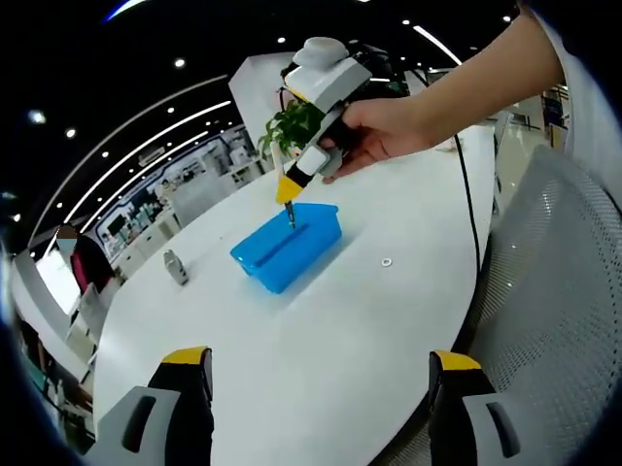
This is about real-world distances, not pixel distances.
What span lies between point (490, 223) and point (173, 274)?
65.1 centimetres

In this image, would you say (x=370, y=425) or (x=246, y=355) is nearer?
(x=370, y=425)

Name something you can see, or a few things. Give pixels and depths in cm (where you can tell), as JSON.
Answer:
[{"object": "tweezers", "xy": [291, 216]}, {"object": "container", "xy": [287, 251], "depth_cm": 28.1}]

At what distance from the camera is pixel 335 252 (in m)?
0.328

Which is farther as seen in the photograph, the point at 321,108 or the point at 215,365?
the point at 215,365

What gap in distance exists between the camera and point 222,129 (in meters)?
4.168

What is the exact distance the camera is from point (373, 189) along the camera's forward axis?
1.559ft

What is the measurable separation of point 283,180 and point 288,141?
53.6 cm

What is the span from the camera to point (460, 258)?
230mm

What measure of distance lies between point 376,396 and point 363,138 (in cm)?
25.7

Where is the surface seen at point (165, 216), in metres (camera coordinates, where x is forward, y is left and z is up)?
(2.159, 2.128, 0.486)

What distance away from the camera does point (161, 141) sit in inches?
131.02

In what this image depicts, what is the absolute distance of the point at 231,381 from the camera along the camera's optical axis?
0.194 metres

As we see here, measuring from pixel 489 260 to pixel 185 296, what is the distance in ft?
1.831

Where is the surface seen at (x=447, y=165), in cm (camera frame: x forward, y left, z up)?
(47.8, -36.1, 25.0)

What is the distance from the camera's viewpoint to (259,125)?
2873 mm

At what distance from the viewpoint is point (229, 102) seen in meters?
3.397

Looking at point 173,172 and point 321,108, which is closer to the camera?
point 321,108
